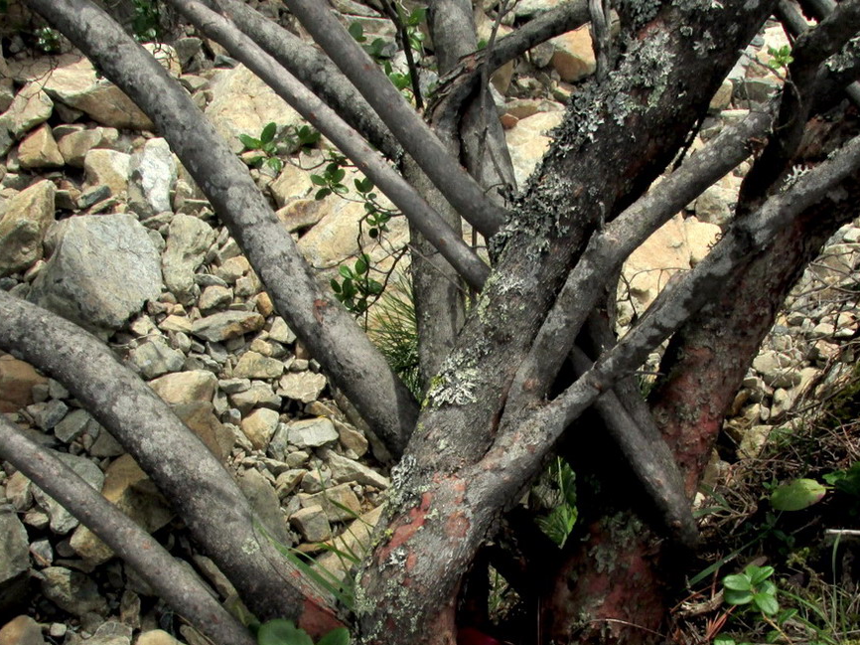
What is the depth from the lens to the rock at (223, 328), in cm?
326.2
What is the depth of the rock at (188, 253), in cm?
338.1
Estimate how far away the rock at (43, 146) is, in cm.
354.3
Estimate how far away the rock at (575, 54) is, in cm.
458.2
